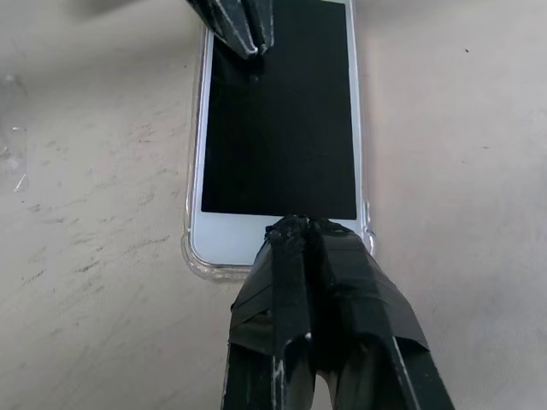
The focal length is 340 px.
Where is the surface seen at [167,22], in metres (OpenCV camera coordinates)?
(-0.037, -0.066, 0.121)

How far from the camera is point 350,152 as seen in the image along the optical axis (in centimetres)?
11.4

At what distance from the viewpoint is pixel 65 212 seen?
0.108m

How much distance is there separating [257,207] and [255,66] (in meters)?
0.051

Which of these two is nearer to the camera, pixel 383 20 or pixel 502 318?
pixel 502 318

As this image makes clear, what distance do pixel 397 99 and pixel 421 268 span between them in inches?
2.33

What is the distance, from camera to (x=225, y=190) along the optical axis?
0.110 metres

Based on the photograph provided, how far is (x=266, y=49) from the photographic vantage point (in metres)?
0.119

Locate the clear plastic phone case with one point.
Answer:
(191, 254)

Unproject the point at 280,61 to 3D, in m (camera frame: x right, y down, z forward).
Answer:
(0.004, -0.051, 0.119)

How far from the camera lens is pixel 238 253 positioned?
4.15 inches

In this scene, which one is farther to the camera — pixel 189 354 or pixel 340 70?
pixel 340 70

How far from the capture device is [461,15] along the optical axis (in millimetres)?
129

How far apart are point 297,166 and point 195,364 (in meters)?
0.068

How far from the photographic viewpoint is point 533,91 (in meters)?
0.123

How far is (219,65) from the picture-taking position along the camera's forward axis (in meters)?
0.118

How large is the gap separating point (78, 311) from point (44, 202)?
37mm

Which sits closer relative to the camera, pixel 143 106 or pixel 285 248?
pixel 285 248
